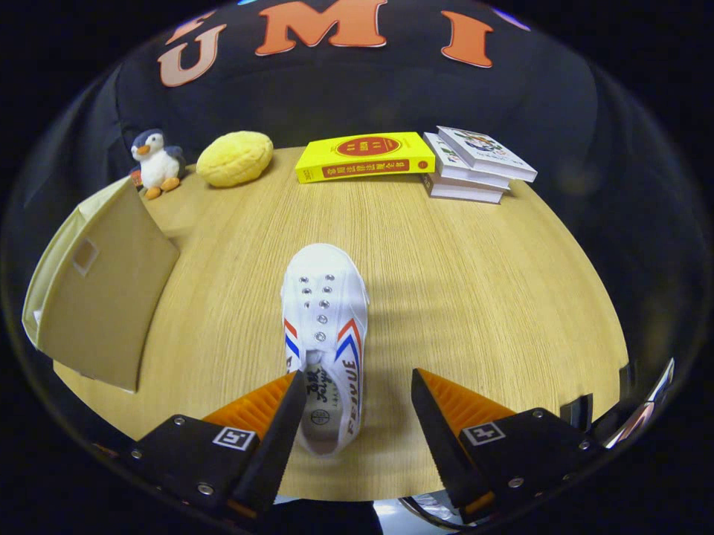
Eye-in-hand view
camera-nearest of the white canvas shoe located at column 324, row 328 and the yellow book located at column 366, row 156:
the white canvas shoe
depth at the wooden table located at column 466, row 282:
292 millimeters
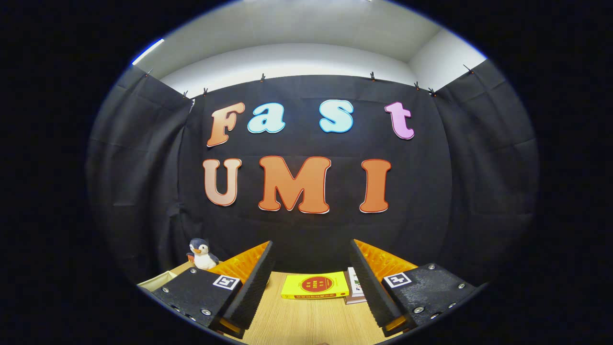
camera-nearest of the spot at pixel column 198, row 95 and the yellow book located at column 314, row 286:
the yellow book located at column 314, row 286
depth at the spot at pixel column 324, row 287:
465 millimeters
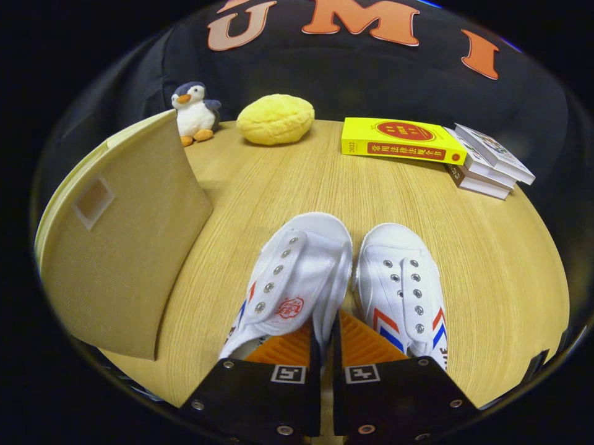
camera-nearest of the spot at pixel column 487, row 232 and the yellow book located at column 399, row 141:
the spot at pixel column 487, row 232
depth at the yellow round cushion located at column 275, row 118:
351 millimeters
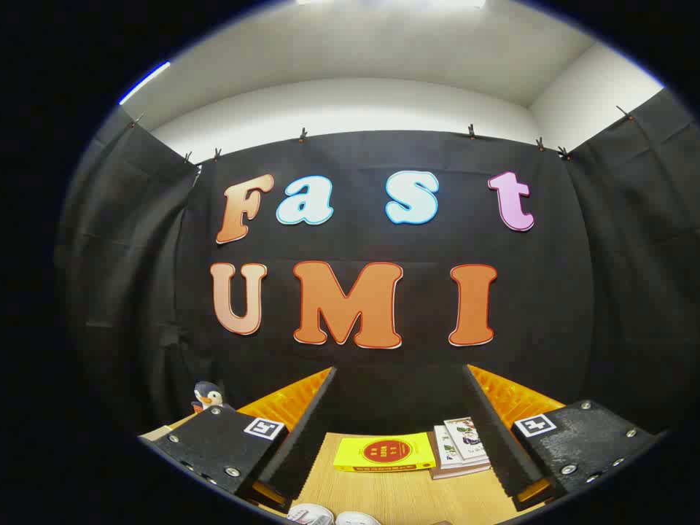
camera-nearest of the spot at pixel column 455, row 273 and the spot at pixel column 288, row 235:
the spot at pixel column 455, row 273
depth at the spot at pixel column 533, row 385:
556 millimeters
